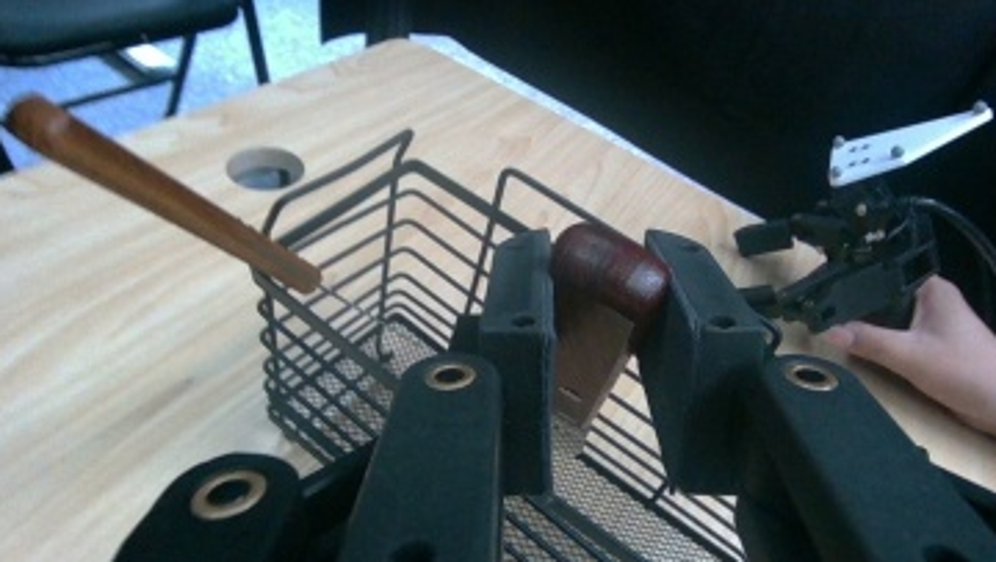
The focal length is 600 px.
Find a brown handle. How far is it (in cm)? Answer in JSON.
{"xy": [40, 123], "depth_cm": 11.8}
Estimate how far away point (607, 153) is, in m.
0.534
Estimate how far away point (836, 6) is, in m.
1.061
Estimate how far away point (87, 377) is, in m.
0.279
